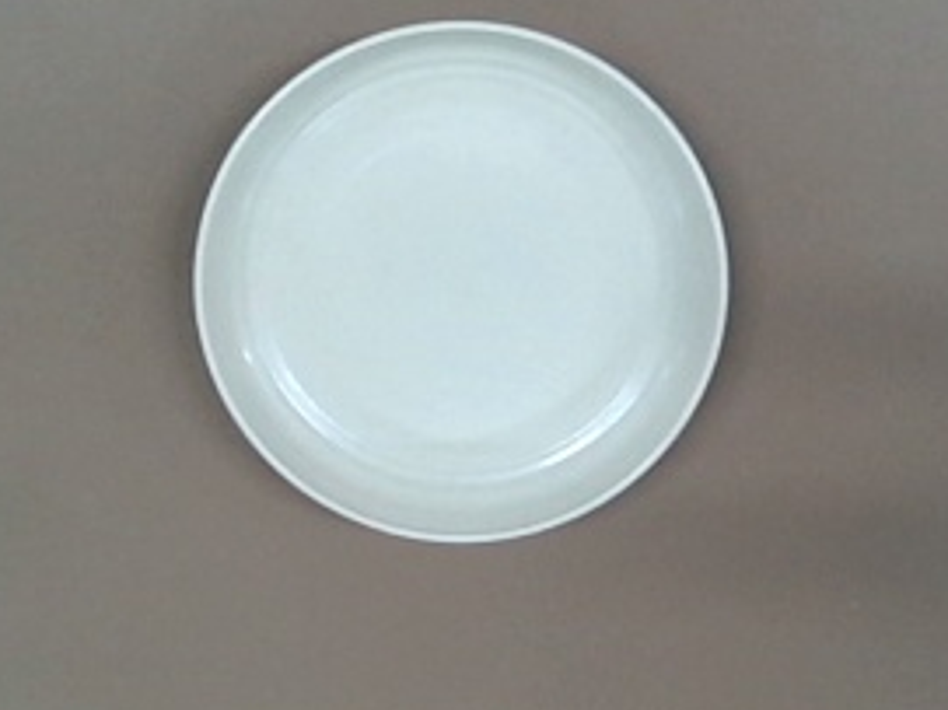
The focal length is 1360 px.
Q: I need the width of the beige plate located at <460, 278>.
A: 20.0 centimetres.
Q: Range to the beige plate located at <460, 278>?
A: 52.5 centimetres.
